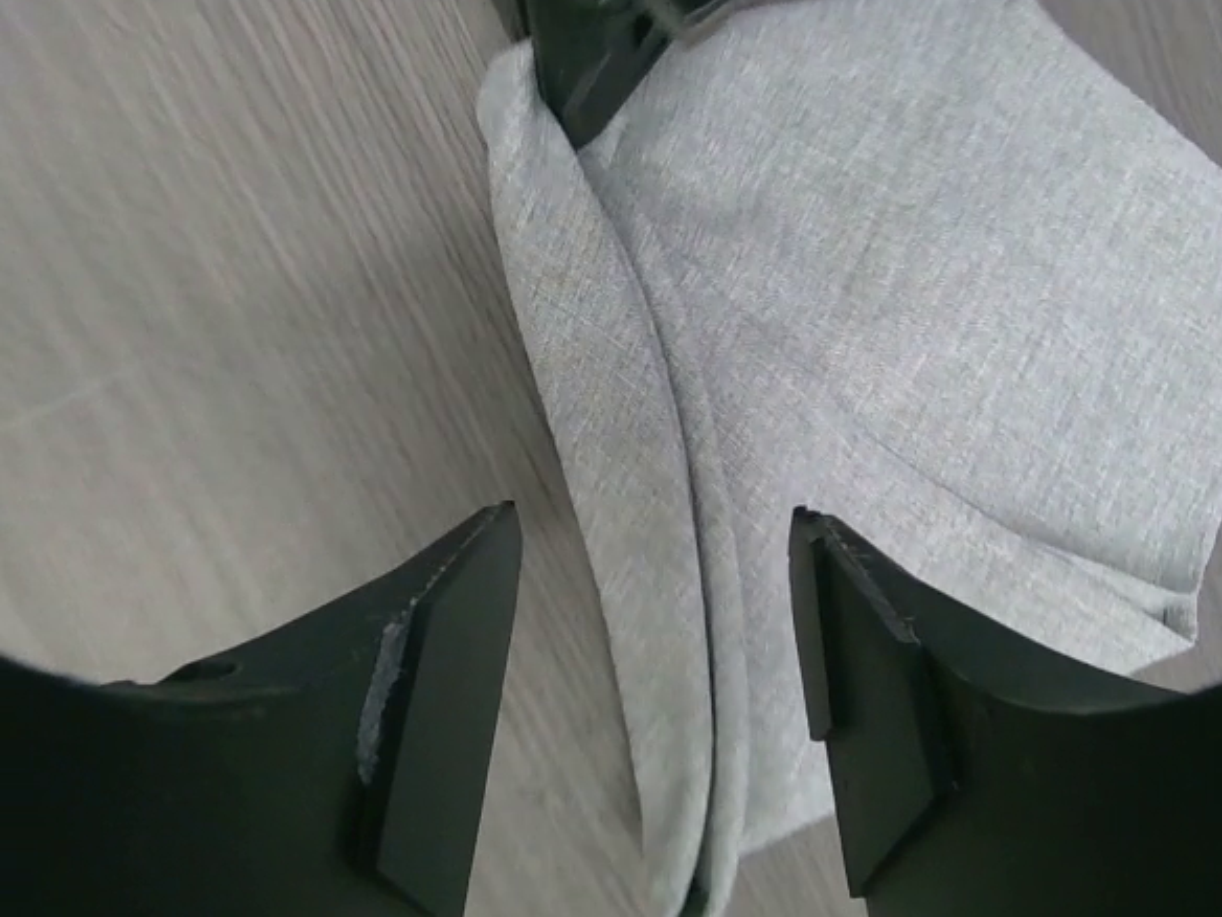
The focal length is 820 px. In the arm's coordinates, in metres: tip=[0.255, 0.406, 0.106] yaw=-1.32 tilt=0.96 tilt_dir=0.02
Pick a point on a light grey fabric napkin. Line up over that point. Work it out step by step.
Light grey fabric napkin: at (886, 271)
Spot straight below the gripper: (575, 514)
Gap right in the picture ≈ 0.098 m
Gap up in the picture ≈ 0.076 m
Picture right, in the arm's axes = (cos(yaw), sin(yaw)) = (cos(-1.32), sin(-1.32)) = (0.248, -0.969)
Picture up, in the arm's axes = (-sin(yaw), cos(yaw)) = (0.969, 0.248)
Move = gap right × picture right + gap up × picture up = 0.098 × (0.248, -0.969) + 0.076 × (0.969, 0.248) = (0.098, -0.076) m
New position = tip + move = (0.255, 0.406) + (0.098, -0.076) = (0.353, 0.330) m
Length of the move = √(0.098² + (-0.076)²) = 0.124 m
Lined up already (within 0.02 m)? 0.124 ≥ 0.02, so no
